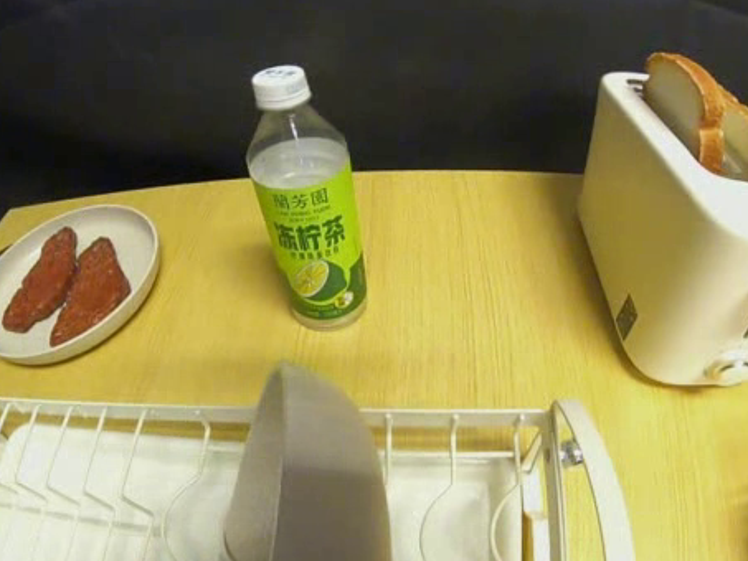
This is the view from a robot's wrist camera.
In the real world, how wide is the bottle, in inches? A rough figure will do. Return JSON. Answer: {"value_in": 2}
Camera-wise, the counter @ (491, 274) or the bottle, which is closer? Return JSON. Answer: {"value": "bottle"}
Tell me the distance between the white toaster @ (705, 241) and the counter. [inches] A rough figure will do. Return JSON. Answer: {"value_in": 8}
